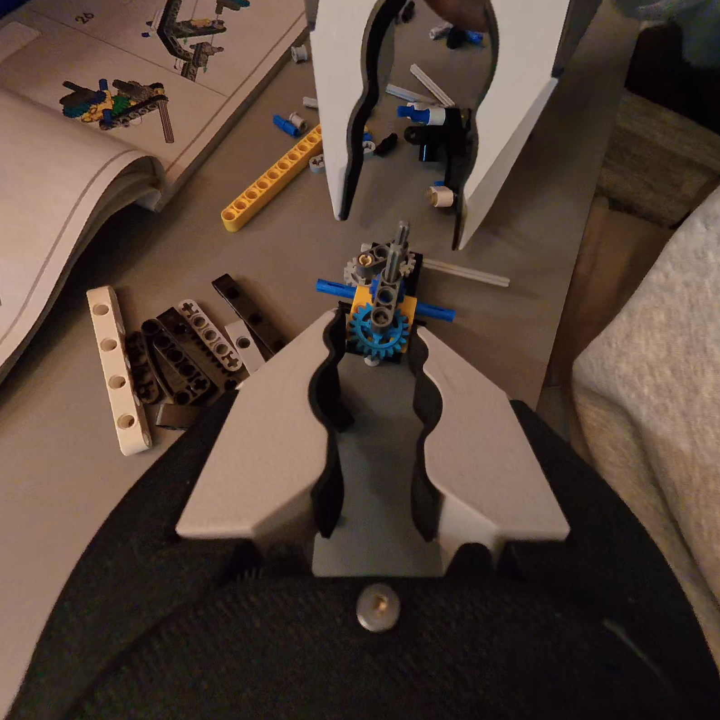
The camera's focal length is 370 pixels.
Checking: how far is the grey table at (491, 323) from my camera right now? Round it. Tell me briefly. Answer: 18cm, roughly.
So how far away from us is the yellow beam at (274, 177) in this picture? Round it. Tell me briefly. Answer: 19cm, roughly.
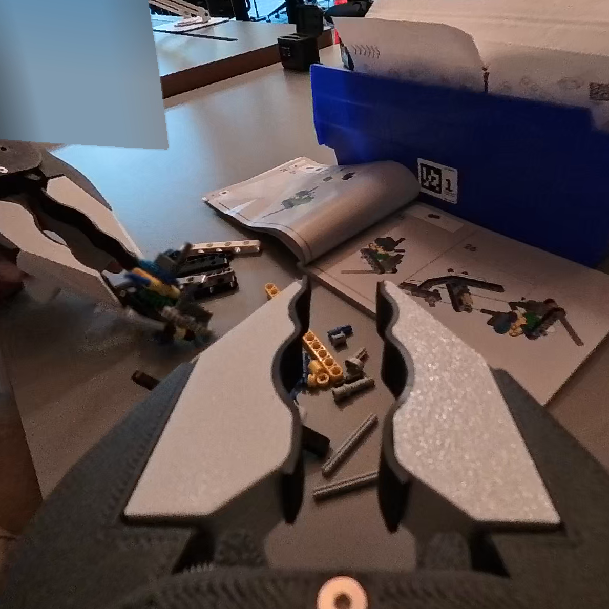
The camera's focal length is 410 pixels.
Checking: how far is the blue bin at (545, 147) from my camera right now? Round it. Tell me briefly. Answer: 24cm, roughly.
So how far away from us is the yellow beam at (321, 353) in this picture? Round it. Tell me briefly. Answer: 24cm, roughly.
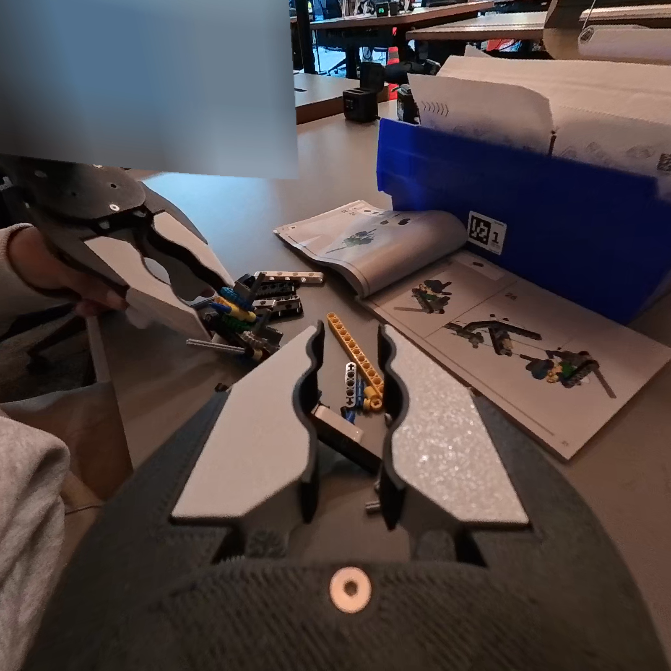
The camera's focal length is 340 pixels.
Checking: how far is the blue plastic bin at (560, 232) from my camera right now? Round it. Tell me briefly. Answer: 25cm, roughly.
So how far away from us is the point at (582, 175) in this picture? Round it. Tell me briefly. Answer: 21cm, roughly.
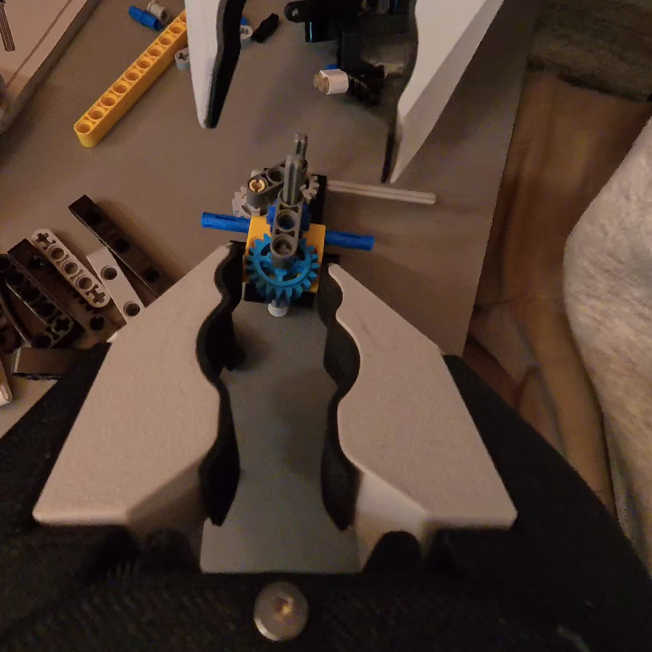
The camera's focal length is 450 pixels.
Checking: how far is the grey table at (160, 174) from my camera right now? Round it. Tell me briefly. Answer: 17cm, roughly.
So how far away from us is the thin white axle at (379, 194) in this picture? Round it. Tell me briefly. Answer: 19cm, roughly.
